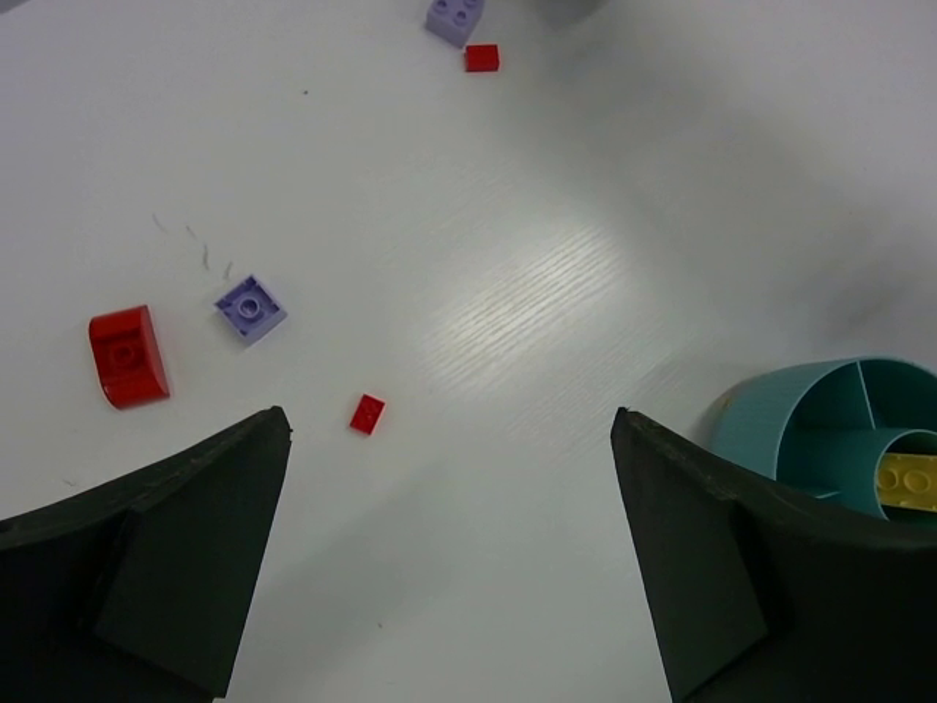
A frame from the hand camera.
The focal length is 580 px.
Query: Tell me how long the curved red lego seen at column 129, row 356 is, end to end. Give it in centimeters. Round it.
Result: 6 cm
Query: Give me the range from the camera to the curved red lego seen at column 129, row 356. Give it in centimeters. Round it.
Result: 36 cm
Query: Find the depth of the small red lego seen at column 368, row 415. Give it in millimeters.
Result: 385 mm
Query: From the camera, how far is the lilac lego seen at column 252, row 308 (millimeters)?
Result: 377 mm
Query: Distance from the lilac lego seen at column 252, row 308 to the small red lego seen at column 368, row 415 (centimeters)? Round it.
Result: 10 cm
